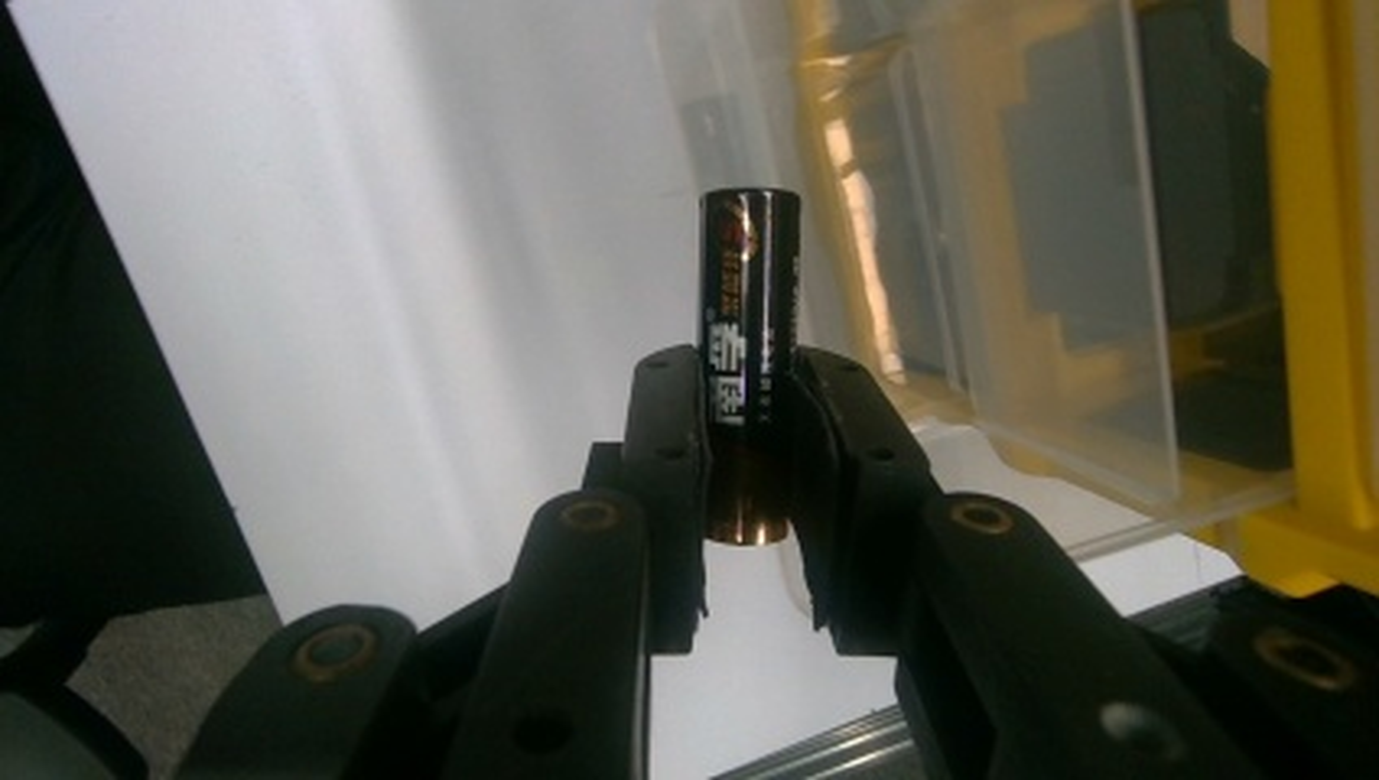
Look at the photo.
1. What's the overall length of the black-and-copper battery? In centimeters, please.
5.2
2. How much jaw opening does the black-and-copper battery require? In centimeters, please.
1.3
3. How far from the camera would you say the black-and-copper battery is? In centimeters, please.
9.7
